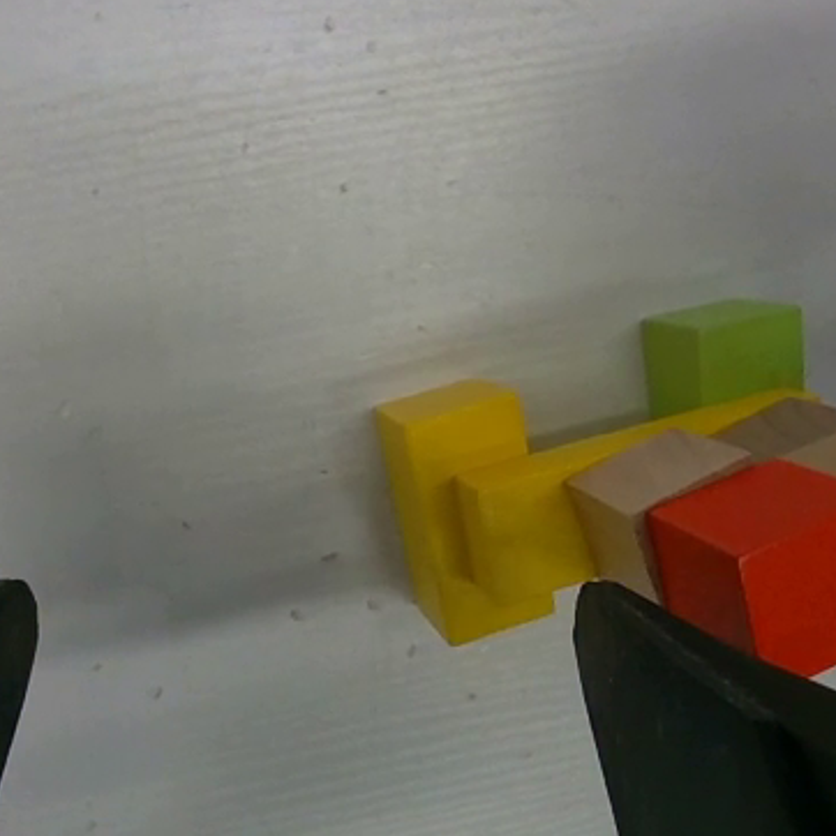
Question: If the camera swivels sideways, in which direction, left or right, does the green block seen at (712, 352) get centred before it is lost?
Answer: Right

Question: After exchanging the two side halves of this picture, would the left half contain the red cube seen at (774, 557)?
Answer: Yes

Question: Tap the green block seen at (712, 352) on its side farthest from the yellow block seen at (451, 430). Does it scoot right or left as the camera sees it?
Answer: Left

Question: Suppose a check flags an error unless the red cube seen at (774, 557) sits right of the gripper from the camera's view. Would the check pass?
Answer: Yes

